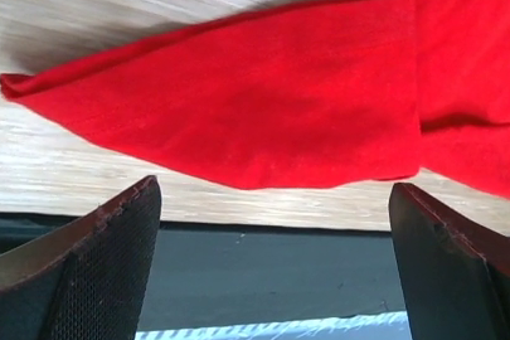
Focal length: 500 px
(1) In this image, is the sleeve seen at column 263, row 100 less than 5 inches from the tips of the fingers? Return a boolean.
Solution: True
